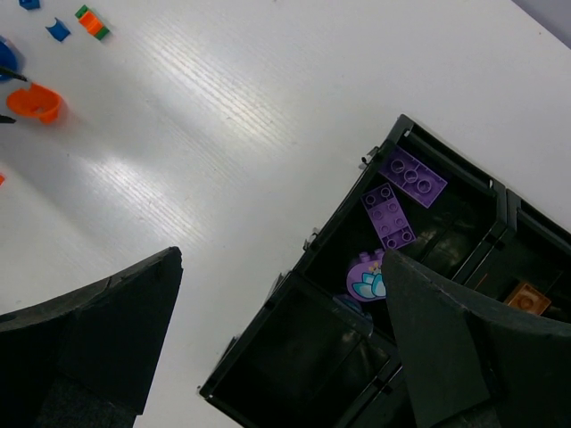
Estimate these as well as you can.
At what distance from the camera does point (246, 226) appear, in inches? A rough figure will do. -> 15in
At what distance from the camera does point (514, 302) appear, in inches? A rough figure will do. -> 14in
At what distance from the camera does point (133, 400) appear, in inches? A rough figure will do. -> 4in
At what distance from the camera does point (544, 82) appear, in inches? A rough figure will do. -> 14in
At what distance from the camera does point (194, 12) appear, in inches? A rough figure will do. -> 14in
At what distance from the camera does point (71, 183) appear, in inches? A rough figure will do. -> 15in
